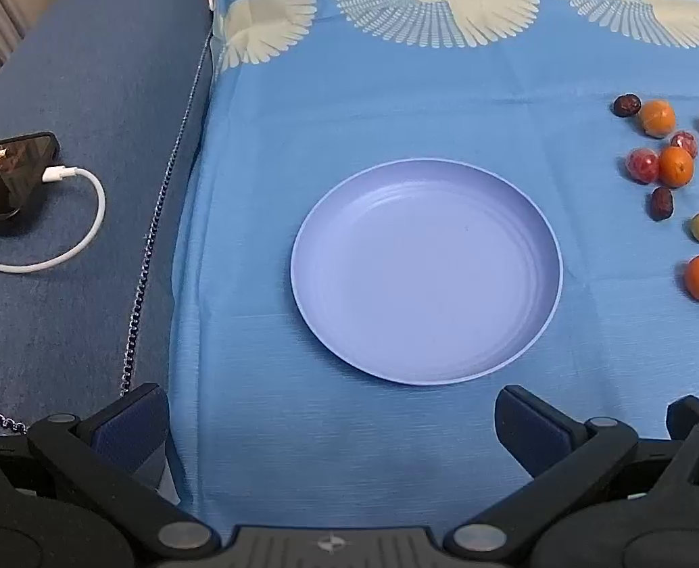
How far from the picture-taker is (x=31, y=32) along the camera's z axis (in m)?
0.40

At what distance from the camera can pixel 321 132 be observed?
0.48 metres

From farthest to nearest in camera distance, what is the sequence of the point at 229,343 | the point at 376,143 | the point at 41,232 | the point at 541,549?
the point at 376,143
the point at 229,343
the point at 41,232
the point at 541,549

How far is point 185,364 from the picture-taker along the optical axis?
0.34 metres

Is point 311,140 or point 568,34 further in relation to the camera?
point 568,34

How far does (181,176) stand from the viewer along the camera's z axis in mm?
442

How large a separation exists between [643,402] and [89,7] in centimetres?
61.3

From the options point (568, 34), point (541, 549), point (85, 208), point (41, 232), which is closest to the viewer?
point (541, 549)

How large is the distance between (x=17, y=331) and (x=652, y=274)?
444 mm

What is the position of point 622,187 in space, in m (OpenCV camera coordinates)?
(0.247, -0.085, 0.400)

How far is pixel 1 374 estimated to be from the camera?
0.723ft

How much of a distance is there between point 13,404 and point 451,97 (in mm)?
467

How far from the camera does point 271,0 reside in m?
0.58

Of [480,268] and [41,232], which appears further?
[480,268]

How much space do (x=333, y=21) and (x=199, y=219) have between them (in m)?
0.34

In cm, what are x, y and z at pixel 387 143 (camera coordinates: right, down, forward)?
(3.6, -13.3, 46.2)

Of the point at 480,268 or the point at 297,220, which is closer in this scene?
the point at 480,268

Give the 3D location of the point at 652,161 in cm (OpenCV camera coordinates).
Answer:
(27.3, -10.8, 38.3)

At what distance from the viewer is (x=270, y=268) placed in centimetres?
39.5

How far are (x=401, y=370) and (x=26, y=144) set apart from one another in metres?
0.29

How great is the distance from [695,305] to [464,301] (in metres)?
0.19

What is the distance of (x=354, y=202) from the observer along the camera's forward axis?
40.7cm

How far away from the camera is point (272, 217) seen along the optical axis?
424 mm
